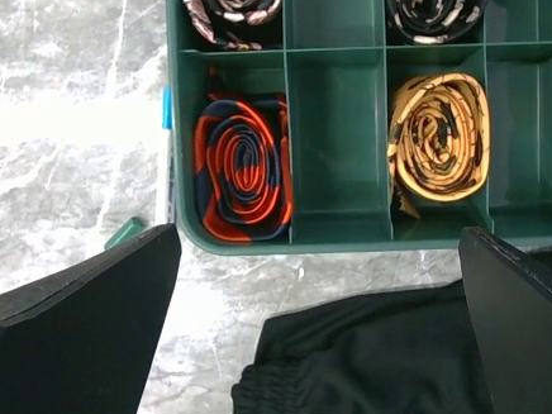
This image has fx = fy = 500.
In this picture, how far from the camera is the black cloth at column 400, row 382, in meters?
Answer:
0.348 m
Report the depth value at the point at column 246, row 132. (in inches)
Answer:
12.9 in
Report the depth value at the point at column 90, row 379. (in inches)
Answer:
4.2 in
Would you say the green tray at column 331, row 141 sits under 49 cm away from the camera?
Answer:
Yes
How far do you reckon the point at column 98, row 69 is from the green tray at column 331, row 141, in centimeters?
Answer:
18.0 cm
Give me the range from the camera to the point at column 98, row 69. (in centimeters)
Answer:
37.6 cm
